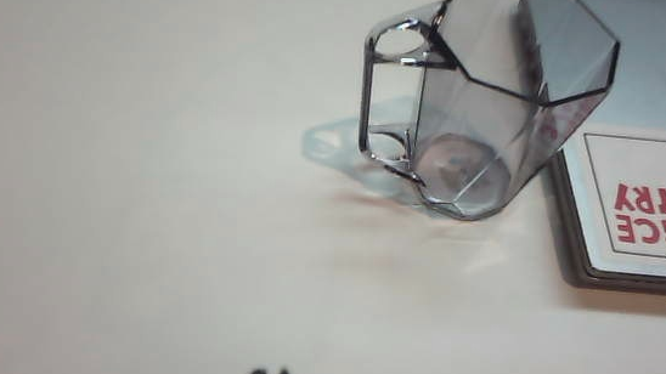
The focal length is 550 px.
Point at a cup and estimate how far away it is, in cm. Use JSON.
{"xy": [513, 58], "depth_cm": 26.7}
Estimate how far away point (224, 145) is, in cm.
32.2
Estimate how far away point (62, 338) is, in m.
0.253
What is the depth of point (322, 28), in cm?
38.5
